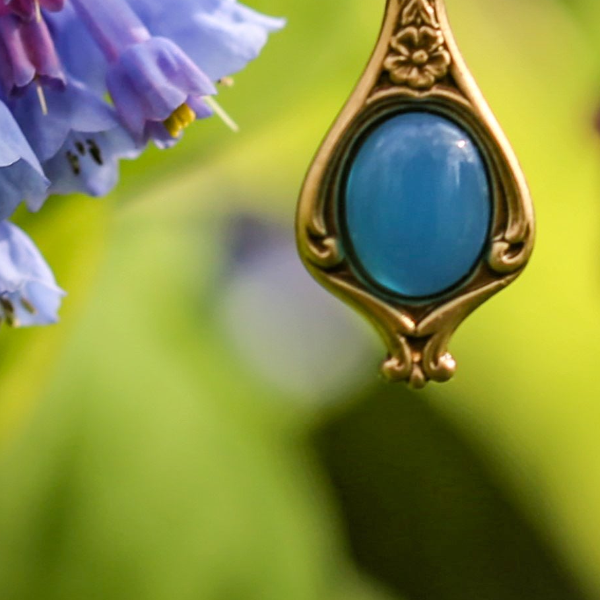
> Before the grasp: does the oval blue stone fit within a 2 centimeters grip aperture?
yep
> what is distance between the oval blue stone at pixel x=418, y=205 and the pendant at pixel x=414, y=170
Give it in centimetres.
0.2 centimeters
